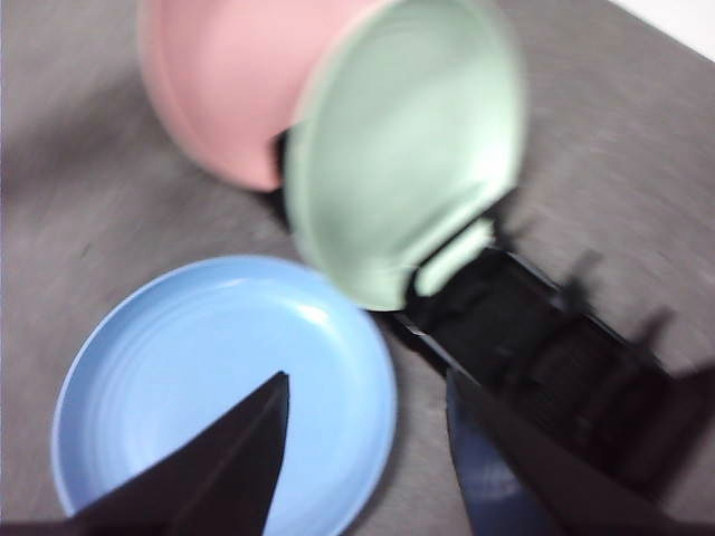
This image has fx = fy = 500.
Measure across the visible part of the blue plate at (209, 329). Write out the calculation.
True size ≈ 19.7 cm
Opposite edges: (68, 375), (395, 409)
Apparent size = √((395 - 68)² + (409 - 375)²) = 329 px
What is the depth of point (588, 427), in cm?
31.0
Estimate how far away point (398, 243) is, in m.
0.350
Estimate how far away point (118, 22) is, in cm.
49.5
